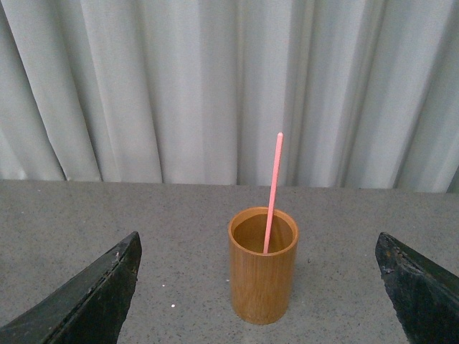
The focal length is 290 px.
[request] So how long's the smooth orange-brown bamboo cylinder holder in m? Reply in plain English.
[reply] 0.148m or so.
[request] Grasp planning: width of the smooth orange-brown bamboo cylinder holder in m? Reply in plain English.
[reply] About 0.072m.
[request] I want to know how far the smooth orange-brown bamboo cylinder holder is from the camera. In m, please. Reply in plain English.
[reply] 0.314m from the camera.
